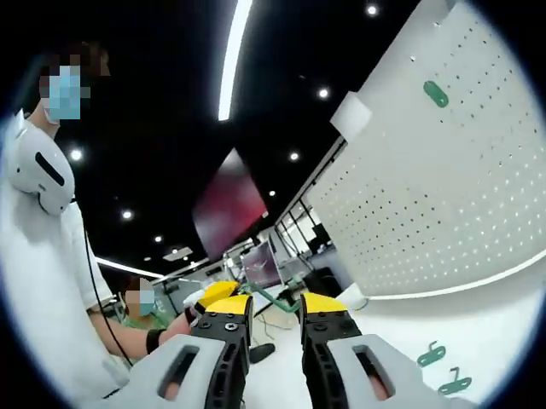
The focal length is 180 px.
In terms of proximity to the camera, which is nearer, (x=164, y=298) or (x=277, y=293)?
(x=277, y=293)

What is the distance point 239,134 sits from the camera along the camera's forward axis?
102.37 inches

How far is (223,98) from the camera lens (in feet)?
4.98

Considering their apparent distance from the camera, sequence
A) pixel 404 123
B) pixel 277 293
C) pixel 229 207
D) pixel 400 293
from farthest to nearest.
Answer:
pixel 229 207 → pixel 277 293 → pixel 400 293 → pixel 404 123

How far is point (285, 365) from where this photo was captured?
1.019 ft

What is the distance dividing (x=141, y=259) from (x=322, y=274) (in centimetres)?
479.6

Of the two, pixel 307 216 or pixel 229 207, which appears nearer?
pixel 229 207

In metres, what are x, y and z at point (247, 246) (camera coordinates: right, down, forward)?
(-0.924, 1.171, 5.778)

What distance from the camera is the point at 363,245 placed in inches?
15.81

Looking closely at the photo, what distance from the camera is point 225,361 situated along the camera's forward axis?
0.146 ft

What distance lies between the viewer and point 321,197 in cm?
48.2

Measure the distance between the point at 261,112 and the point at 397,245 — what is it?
2.67 meters

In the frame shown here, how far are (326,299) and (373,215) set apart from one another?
1.026 ft

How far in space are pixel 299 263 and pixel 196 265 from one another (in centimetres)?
350.0

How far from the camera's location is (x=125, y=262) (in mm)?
3659

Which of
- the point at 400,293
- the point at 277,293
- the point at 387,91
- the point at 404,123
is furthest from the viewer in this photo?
the point at 387,91

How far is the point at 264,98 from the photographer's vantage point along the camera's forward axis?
221.1 centimetres

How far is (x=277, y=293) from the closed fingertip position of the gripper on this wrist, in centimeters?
66.7

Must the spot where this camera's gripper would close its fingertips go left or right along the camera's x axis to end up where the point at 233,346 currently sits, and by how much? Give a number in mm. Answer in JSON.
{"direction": "left", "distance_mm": 28}

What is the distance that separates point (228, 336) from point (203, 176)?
317.6 centimetres

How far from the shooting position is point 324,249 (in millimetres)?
2737

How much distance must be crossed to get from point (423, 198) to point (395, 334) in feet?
0.84

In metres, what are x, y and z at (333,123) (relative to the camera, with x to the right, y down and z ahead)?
(1.003, -1.525, 2.748)

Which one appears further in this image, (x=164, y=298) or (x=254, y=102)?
(x=164, y=298)

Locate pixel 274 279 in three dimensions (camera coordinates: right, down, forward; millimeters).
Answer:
(-8, 323, 801)

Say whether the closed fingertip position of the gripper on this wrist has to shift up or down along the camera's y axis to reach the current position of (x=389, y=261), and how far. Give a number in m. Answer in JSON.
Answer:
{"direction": "down", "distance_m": 0.059}

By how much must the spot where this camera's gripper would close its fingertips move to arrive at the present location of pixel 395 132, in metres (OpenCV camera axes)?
(0.188, -0.187, 0.104)
